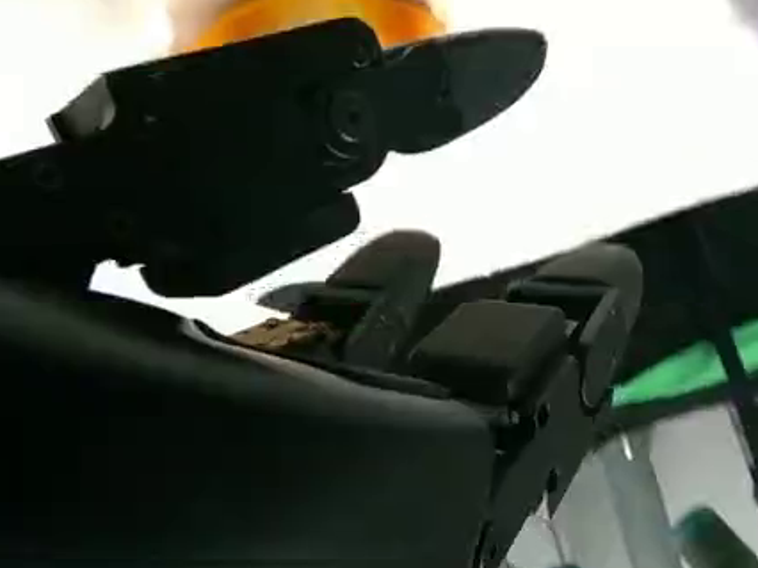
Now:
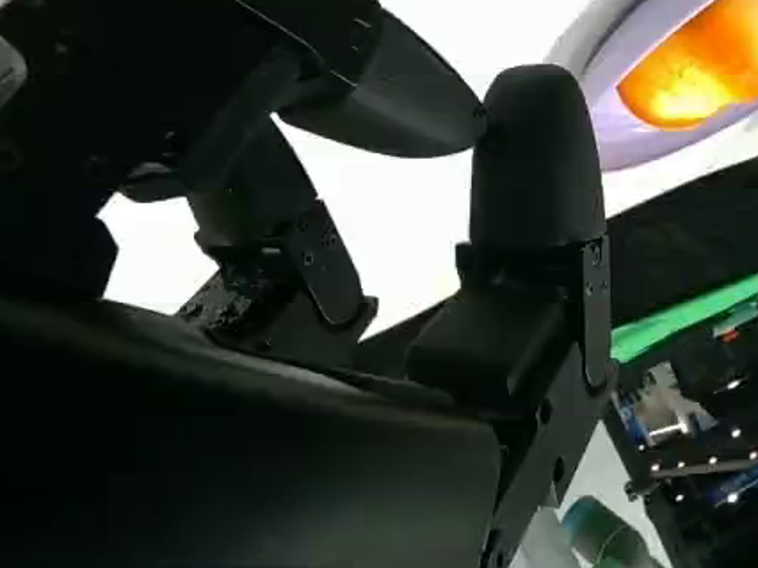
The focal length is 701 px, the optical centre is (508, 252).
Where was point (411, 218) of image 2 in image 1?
[573, 106]
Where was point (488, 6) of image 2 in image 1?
out of view
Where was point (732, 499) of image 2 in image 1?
out of view
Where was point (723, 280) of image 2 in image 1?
out of view
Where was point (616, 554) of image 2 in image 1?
out of view
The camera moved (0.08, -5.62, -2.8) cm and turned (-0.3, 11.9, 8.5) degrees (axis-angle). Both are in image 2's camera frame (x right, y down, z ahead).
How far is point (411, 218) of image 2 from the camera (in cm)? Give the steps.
Same point in image 1: (573, 106)
Lens distortion: small
With the camera's turn undone = (573, 106) rotated by (0.3, -11.9, -8.5) degrees = (405, 104)
Shift in y = 104 - 218 = -114 px
Pixels from centre = 104 - 252 = -148 px
Depth = (focal length * move down - pixels from centre * move ahead) / shift = (701 * (-5.62) - (-148) * (-2.8)) / (-114) = (-3939.62 - 414.4) / (-114) = -4354.02 / (-114) = 38.2 cm
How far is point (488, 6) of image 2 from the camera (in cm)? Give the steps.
Same point in image 1: out of view, so can't triangulate
Depth ~ 23.2 cm
